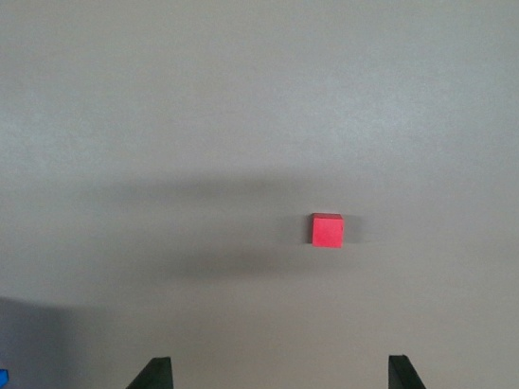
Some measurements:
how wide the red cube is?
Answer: 3.6 cm
